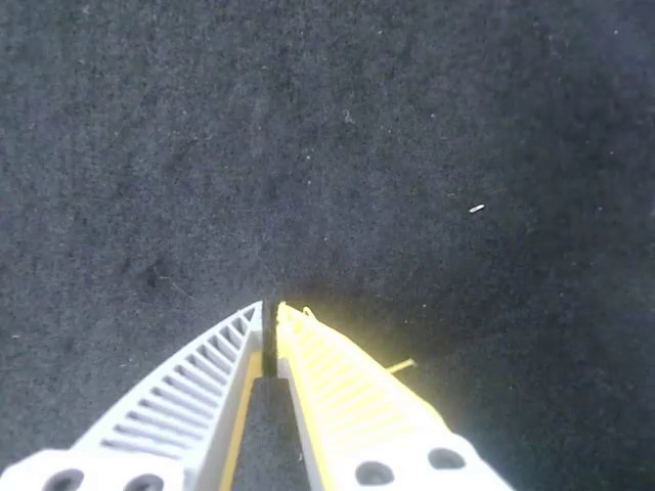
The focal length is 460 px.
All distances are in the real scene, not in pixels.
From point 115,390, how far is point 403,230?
0.10 metres

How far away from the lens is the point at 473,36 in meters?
0.15

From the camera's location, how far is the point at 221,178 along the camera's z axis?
0.15 m

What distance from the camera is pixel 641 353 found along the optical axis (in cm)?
13.4

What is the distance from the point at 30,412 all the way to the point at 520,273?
15.9 centimetres

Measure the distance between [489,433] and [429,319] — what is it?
3.6 centimetres

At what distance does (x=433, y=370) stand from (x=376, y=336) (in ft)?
0.06

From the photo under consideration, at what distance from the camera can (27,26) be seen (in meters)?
0.17

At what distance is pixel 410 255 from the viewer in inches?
5.65

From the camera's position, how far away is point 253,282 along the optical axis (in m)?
0.15

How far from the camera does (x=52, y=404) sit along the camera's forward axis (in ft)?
0.49

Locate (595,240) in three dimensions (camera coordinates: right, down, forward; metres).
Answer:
(0.083, 0.000, 0.139)

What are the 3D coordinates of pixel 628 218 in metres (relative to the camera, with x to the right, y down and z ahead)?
(0.093, -0.006, 0.139)

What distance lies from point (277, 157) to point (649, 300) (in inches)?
4.66

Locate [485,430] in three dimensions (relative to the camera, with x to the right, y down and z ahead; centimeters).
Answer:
(4.9, 5.5, 13.5)

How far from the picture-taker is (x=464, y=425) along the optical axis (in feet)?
0.45

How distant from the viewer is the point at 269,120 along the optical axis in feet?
0.50
